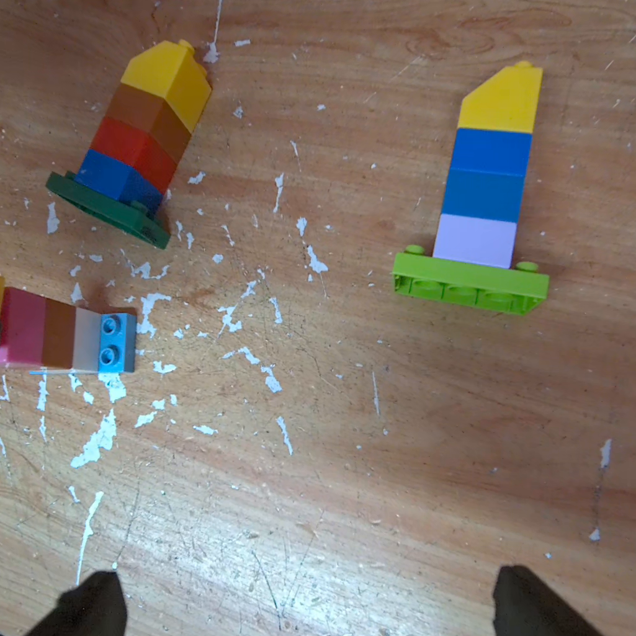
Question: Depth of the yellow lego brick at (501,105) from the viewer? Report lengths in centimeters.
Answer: 18.7 centimeters

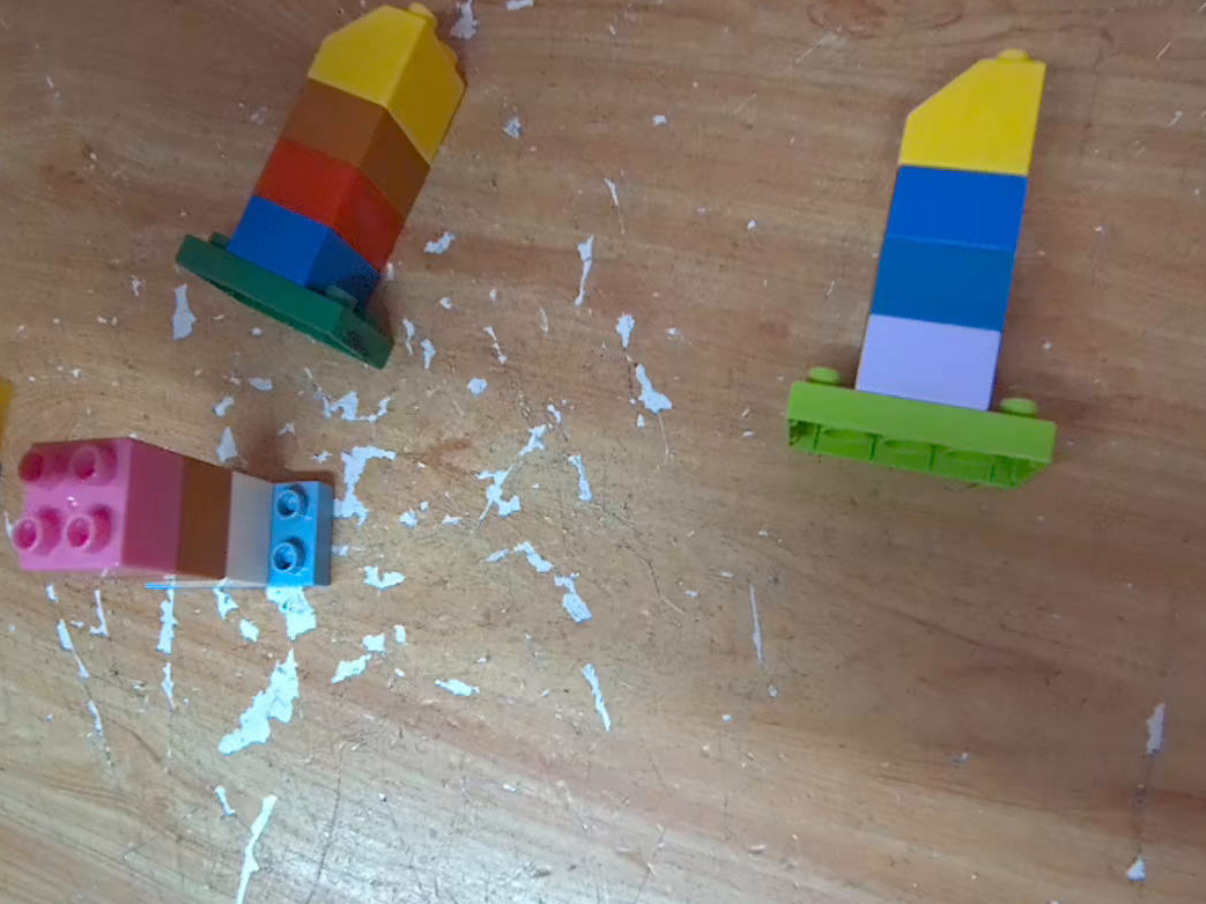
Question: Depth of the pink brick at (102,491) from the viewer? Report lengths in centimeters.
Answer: 20.0 centimeters

